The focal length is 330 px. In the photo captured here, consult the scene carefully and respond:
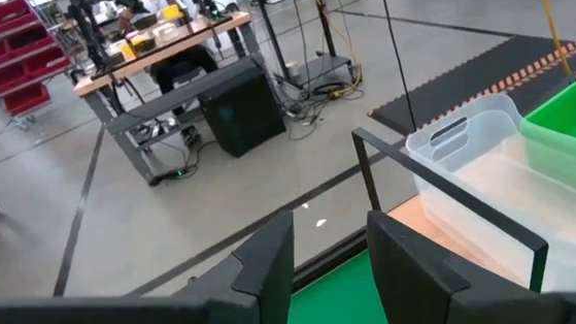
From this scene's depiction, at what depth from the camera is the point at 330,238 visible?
1.661 meters

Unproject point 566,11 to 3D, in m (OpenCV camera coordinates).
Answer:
(2.347, -1.265, 2.681)

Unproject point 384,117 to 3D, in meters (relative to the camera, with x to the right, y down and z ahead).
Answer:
(0.700, -0.322, 2.369)

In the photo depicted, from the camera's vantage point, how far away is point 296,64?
3300 millimetres

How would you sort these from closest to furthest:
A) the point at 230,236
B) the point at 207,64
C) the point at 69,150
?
the point at 230,236 < the point at 207,64 < the point at 69,150

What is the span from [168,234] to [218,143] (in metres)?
1.016

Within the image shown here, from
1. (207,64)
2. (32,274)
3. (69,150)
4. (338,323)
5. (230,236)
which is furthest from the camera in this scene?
(69,150)

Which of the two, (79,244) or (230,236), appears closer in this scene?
(230,236)

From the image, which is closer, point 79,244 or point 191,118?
point 79,244

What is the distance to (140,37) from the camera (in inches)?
102.07

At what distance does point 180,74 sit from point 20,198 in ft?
7.143

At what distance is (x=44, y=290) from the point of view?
2165 mm

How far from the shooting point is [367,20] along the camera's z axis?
13.719 feet

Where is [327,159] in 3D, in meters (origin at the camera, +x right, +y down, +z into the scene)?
(0.264, -0.017, 2.210)

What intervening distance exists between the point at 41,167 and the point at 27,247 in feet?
5.436

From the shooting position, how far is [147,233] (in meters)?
2.267

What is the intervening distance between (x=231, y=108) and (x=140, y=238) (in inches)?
42.46

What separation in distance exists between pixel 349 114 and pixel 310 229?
1155 mm

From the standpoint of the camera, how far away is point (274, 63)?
3327 mm

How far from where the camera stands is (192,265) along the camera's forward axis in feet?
6.140

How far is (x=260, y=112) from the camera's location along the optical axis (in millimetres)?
2558

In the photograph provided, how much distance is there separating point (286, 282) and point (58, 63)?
6.872 metres

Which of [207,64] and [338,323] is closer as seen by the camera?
[338,323]
